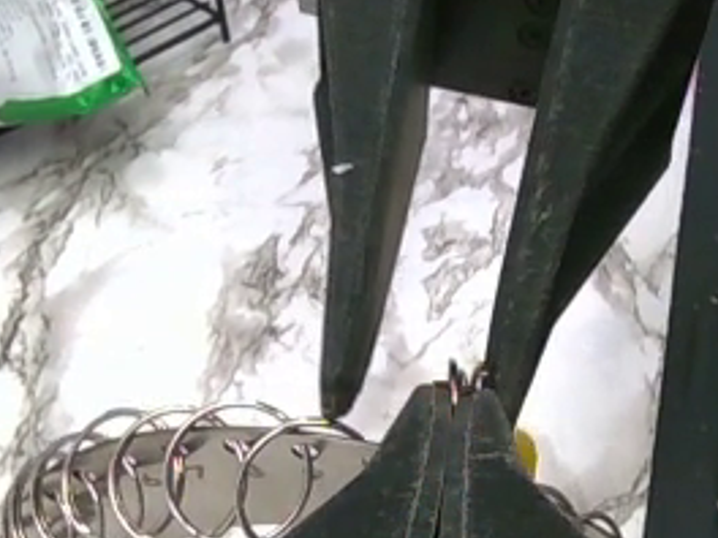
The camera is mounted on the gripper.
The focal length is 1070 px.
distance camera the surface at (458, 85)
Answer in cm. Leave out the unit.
21.2
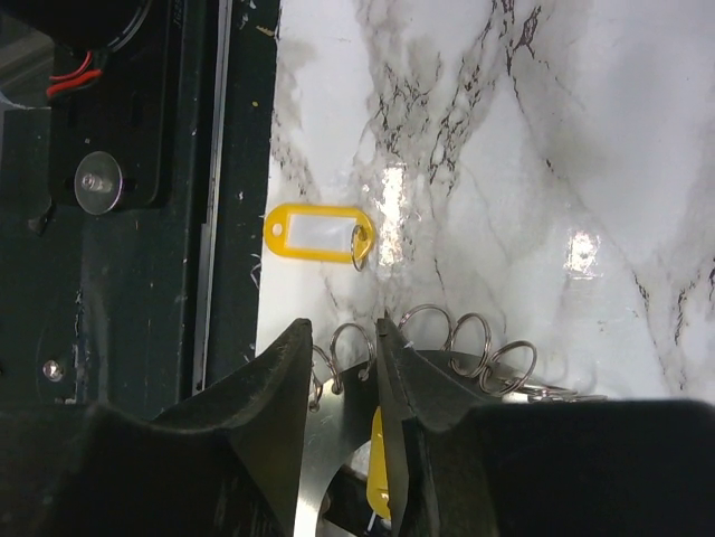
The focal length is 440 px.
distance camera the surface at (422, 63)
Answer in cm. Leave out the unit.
16.7
